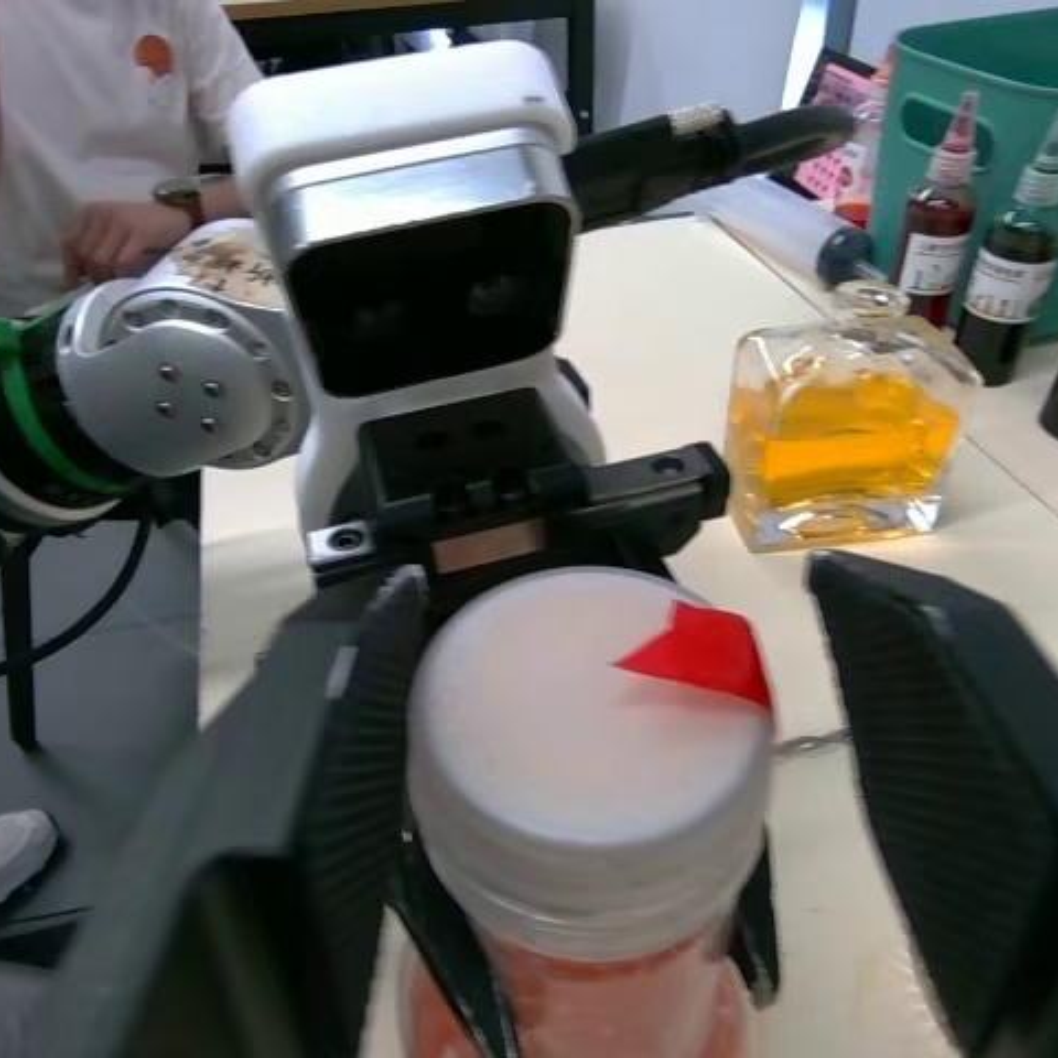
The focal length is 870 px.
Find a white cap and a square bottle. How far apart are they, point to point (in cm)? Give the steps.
White cap: pixel (589, 728), depth ≈ 9.0 cm
Square bottle: pixel (845, 441), depth ≈ 37.1 cm
Offset in the image plane ≈ 13.9 cm
Depth offset = 37.1 - 9.0 = 28.1 cm
Distance = sqrt(offset in the image plane^2 + depth offset^2) = sqrt(13.9^2 + 28.1^2) = 31.3 cm
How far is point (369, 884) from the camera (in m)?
0.084
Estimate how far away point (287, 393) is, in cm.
24.1
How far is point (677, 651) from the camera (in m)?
0.096
